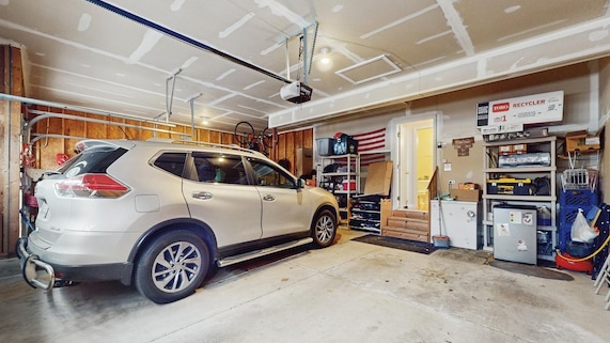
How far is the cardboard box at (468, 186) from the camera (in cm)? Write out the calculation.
Edge pixels: (458, 186), (480, 186)
True size ~ 37.8 cm
Size in the image = 480 - 458 = 22 px
Focal length ~ 260 px
Distance from the camera = focal length * true size / size in the image = 260 * 37.8 / 22 = 446.7 cm
